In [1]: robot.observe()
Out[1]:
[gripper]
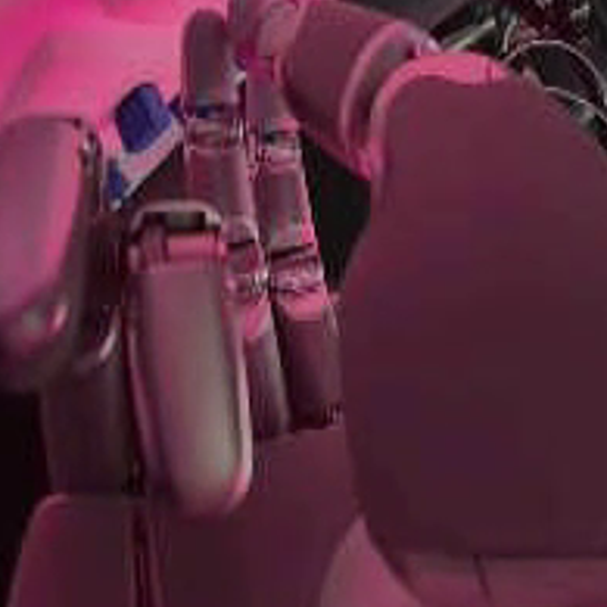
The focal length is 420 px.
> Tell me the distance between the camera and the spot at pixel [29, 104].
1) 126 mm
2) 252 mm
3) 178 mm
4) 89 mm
1
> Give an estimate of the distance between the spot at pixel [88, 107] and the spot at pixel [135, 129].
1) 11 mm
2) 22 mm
2
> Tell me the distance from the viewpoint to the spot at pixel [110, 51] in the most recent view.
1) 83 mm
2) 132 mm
2
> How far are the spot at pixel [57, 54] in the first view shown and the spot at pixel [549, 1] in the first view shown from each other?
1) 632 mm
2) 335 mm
1
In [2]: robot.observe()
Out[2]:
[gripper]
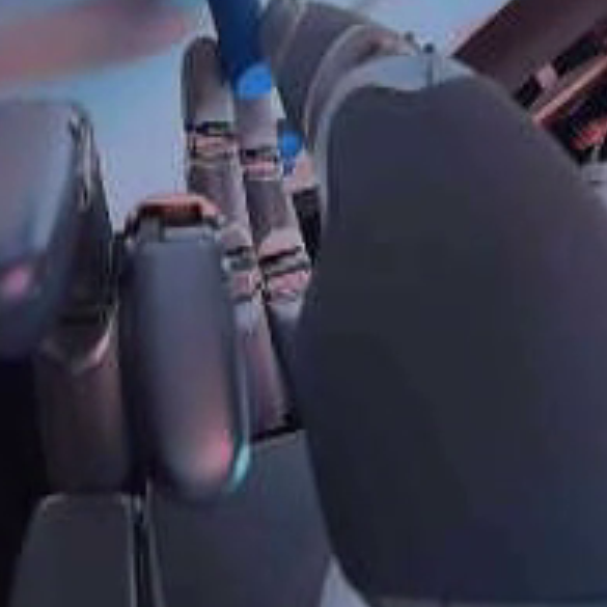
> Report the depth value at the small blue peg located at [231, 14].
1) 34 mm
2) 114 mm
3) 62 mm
2
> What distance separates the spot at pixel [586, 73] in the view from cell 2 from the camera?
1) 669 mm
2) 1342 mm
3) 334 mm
2
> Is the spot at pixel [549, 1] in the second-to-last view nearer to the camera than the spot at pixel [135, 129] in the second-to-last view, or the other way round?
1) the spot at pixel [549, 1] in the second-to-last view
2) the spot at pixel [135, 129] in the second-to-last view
2
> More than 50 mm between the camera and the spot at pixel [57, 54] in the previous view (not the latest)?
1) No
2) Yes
2
